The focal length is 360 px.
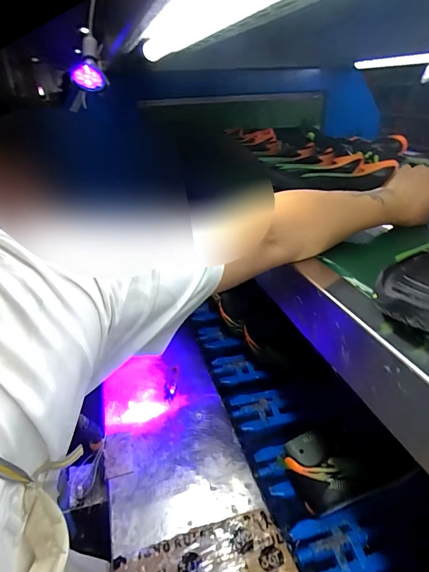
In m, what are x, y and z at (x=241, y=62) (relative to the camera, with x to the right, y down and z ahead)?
(0.092, -0.768, 1.243)

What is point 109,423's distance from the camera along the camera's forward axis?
70.4 centimetres

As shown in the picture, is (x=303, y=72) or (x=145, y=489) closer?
(x=145, y=489)

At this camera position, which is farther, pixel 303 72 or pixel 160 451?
pixel 303 72

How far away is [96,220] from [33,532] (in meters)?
0.840

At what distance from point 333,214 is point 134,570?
540 mm

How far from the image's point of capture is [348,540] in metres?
0.538

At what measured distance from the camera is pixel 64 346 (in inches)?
9.72

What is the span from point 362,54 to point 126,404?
1.199 m

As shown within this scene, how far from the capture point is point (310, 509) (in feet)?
1.922

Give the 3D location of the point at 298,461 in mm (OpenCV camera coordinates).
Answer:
(141, 297, 613)

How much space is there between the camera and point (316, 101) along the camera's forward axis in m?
1.493

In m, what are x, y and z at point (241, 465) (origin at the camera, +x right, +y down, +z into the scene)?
(0.047, 0.308, 0.620)

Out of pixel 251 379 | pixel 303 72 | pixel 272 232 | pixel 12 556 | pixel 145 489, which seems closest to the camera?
pixel 12 556

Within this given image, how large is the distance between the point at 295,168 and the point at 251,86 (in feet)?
2.471

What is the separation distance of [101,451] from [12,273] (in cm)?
52.9

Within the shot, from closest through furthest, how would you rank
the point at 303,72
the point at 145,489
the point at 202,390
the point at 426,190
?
the point at 426,190 → the point at 145,489 → the point at 202,390 → the point at 303,72

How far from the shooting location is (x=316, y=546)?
20.93 inches

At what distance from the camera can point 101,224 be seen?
1001 mm

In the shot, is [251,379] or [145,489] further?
[251,379]

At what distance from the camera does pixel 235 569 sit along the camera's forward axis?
48.1 centimetres

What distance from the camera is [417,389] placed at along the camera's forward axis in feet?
0.911

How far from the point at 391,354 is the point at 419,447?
74 mm
